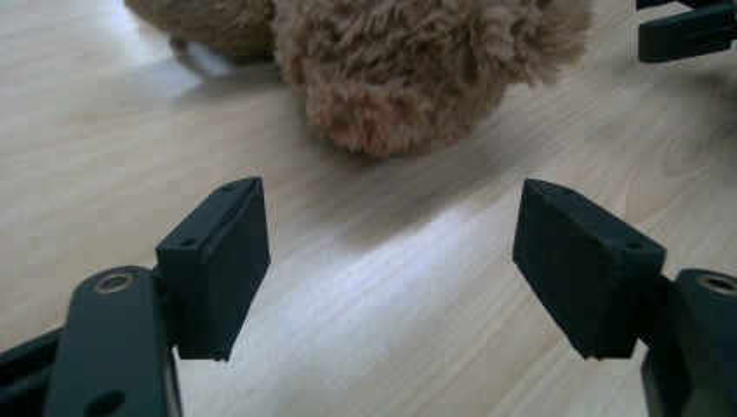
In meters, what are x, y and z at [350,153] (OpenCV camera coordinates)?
(-0.010, -0.031, 0.213)

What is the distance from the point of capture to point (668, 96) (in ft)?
0.892

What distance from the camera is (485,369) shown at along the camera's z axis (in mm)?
154

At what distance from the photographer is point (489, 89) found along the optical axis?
17.7 cm

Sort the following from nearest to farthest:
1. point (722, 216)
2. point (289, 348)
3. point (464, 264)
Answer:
point (289, 348)
point (464, 264)
point (722, 216)

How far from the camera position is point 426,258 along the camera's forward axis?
0.180 m

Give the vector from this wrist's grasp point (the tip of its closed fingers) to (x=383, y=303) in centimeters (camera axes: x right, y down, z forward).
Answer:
(0.2, 4.6, 5.8)

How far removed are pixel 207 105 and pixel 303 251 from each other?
116 mm

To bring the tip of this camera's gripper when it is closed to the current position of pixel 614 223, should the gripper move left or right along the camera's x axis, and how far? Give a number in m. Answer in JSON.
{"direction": "right", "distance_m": 0.047}

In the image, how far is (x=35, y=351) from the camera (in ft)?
0.203

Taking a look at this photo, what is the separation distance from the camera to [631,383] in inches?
6.13

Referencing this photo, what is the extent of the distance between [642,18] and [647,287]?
0.373 meters

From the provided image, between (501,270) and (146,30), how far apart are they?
27.9 cm

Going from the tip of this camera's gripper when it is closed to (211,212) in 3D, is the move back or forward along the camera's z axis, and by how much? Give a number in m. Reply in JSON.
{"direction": "back", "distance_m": 0.023}

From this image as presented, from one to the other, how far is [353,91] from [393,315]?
9.6cm

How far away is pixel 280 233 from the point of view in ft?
0.593

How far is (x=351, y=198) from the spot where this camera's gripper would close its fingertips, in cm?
8.9

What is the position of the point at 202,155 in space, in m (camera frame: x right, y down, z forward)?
(-0.090, -0.029, 0.203)

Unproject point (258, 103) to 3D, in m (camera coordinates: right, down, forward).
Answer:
(-0.068, -0.065, 0.230)

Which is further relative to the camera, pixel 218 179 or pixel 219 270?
pixel 218 179

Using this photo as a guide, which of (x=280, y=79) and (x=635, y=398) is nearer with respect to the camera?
(x=635, y=398)

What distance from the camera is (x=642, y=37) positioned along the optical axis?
8.44 inches

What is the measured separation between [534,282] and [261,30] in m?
0.198

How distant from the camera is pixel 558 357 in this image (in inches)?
6.29

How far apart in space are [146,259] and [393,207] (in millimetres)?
117

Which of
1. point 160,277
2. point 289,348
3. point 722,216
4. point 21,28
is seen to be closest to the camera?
point 160,277

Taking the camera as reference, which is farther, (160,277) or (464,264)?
(464,264)
